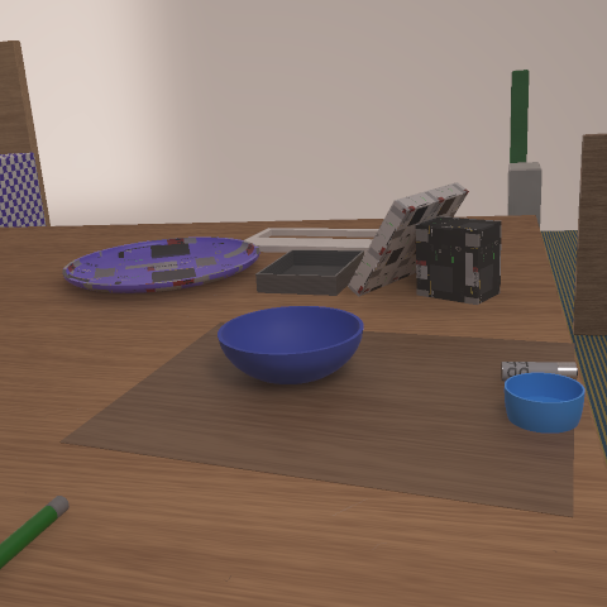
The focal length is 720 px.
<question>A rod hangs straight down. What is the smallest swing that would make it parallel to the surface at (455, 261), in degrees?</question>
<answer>0</answer>
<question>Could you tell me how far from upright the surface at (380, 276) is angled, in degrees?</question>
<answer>33</answer>
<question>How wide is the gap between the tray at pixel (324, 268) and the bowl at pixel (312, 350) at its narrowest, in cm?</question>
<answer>15.3</answer>
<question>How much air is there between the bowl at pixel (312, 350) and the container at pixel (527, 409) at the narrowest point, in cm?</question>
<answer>11.1</answer>
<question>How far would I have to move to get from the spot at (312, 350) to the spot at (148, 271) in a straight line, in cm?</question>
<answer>45.3</answer>
